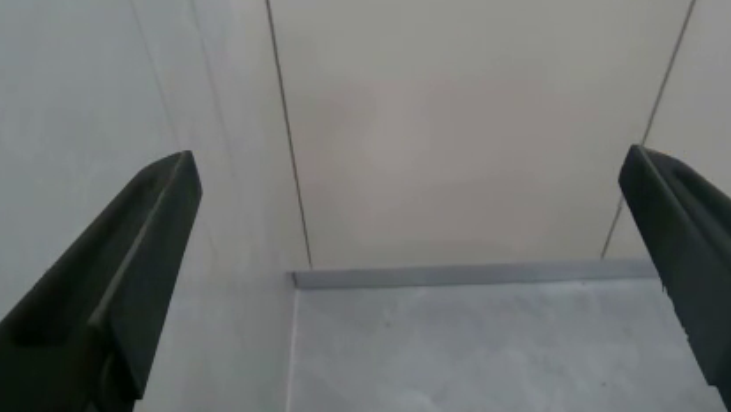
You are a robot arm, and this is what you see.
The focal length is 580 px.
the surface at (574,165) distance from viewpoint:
652 mm.
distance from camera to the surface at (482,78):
561 mm.
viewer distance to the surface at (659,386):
751 mm.
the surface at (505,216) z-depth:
703 mm.
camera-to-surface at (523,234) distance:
729 mm.
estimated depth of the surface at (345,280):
851 mm.
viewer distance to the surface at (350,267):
746 mm.
